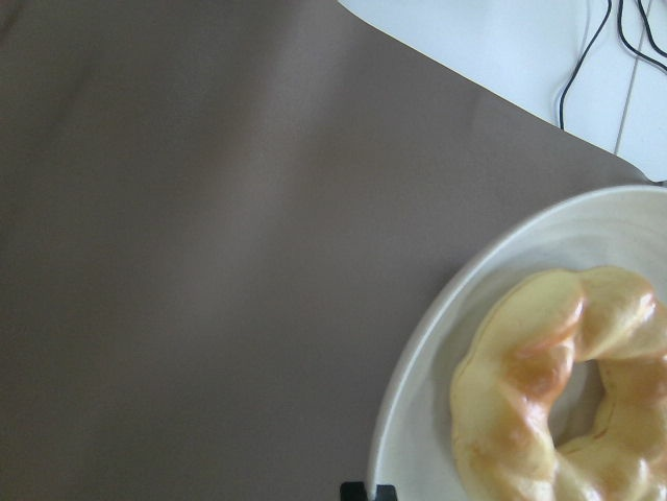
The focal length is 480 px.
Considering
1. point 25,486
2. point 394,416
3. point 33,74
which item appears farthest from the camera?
point 33,74

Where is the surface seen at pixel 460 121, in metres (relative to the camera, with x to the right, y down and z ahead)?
(0.093, -0.097, 0.359)

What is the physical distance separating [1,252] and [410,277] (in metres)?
0.24

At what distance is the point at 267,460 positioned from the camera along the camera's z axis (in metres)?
0.29

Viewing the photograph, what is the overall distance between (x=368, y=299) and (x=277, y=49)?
7.00 inches

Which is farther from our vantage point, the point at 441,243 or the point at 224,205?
the point at 441,243

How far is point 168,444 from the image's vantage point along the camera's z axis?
0.27 meters

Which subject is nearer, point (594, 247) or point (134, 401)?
point (594, 247)

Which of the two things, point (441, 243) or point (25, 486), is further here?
point (441, 243)

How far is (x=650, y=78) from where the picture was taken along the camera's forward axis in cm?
54.4

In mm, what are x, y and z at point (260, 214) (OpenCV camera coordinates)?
(-47, -25, 308)

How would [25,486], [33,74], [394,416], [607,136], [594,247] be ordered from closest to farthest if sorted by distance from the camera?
[394,416] < [594,247] < [25,486] < [33,74] < [607,136]

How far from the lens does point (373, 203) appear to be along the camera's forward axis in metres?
0.33

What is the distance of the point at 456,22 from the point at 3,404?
0.50 metres

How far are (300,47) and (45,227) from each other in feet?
0.65

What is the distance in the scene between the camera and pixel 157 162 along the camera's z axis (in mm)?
295

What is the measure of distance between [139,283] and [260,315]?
7.3cm

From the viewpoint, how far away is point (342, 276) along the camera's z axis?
1.040 ft

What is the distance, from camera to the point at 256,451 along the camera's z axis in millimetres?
287

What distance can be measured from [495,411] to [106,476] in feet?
0.69

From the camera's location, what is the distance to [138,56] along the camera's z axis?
0.987 feet

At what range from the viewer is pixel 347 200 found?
32.5 centimetres

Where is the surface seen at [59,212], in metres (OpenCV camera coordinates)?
(-0.156, -0.023, 0.276)
